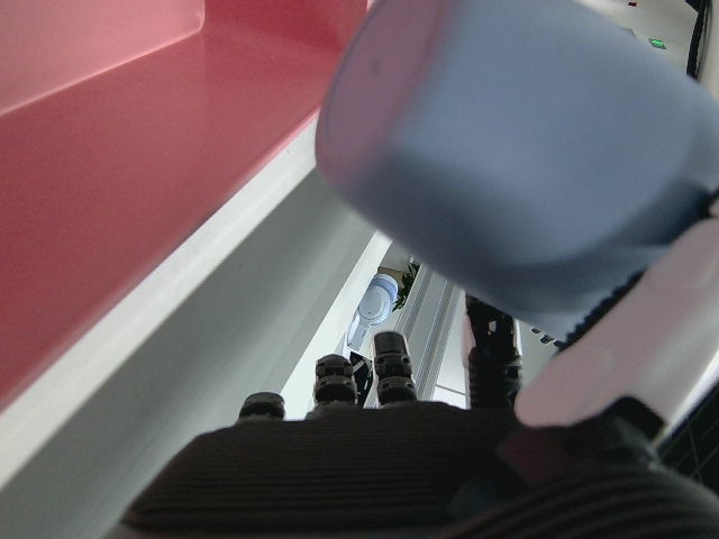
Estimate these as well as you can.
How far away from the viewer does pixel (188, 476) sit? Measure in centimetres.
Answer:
Close to 7.9 cm.
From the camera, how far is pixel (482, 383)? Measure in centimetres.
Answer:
About 15.5 cm.
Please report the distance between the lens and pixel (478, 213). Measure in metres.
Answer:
About 0.104 m.
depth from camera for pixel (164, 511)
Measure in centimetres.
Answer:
7.2 cm from the camera.
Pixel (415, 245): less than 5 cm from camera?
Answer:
no
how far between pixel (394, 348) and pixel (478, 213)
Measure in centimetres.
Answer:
Somewhere around 13.2 cm.
